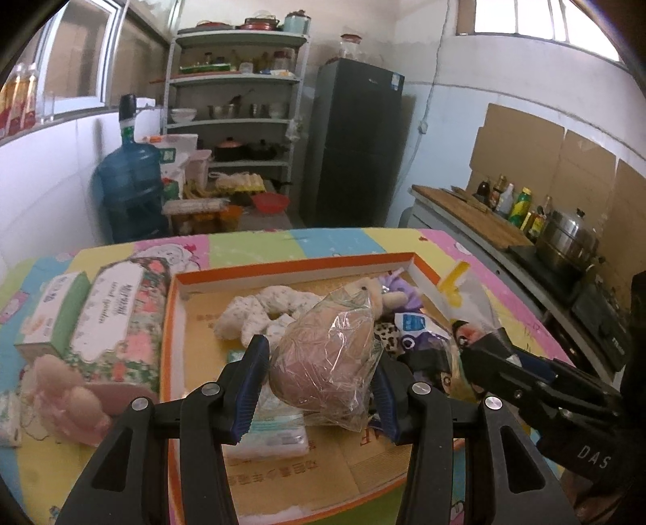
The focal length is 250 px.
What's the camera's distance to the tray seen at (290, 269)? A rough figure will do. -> About 27 cm.
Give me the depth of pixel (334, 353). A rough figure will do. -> About 8 cm.
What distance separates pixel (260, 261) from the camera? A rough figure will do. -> About 32 cm.
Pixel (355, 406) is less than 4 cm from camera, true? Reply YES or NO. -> NO.
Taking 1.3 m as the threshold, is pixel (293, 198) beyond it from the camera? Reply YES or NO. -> YES.
